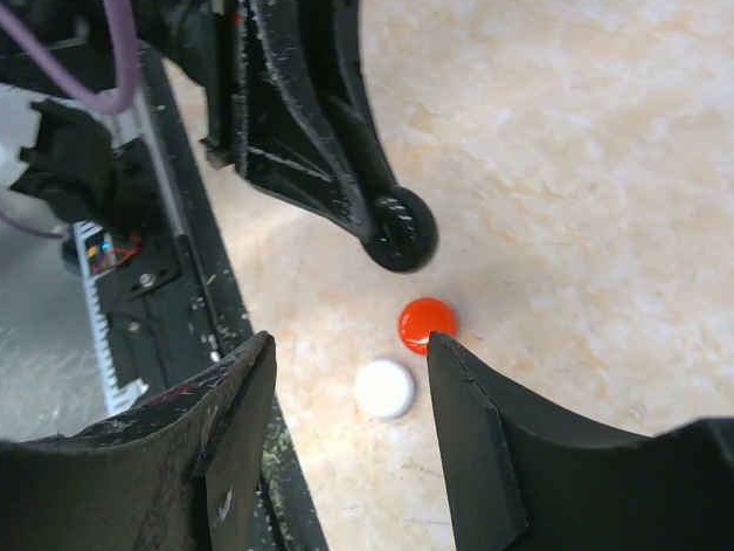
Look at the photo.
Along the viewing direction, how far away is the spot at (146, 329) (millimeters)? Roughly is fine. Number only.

466

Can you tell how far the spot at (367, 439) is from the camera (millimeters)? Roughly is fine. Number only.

386

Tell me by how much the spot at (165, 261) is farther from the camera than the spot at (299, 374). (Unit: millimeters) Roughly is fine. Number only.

64

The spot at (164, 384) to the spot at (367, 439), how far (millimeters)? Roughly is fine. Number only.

208

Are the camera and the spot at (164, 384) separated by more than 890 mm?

no

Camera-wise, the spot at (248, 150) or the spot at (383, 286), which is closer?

spot at (248, 150)

